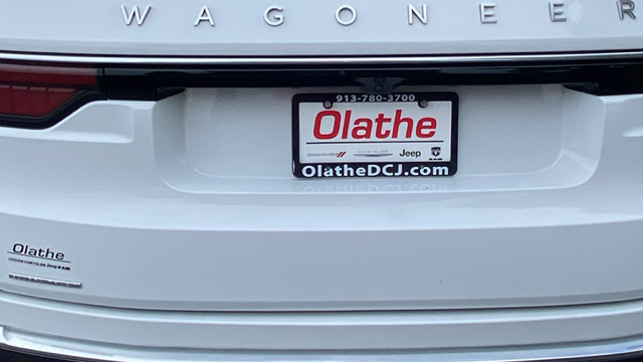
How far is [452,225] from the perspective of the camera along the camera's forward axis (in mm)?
1829

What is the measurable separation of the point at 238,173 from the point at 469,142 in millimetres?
505

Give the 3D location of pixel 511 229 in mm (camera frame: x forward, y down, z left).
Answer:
(1829, 99, -404)

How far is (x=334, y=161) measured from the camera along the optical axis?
1.85m

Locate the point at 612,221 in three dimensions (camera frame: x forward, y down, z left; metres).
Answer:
(1.84, 0.08, -0.62)

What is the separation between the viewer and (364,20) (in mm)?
1731

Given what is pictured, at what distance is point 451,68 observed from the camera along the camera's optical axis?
175cm

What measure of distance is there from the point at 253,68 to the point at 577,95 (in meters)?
0.70

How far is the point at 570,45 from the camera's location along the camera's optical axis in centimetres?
175

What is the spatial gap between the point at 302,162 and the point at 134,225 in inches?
15.0

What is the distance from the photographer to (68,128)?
5.91 feet

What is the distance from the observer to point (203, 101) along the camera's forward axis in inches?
71.5

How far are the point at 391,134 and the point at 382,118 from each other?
41 millimetres

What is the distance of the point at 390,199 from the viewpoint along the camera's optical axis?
72.6 inches

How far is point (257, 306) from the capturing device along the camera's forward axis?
6.07 feet

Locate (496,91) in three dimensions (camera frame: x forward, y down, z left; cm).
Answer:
(182, -20, -38)

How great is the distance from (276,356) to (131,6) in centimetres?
81

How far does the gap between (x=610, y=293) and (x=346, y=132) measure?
0.67 m
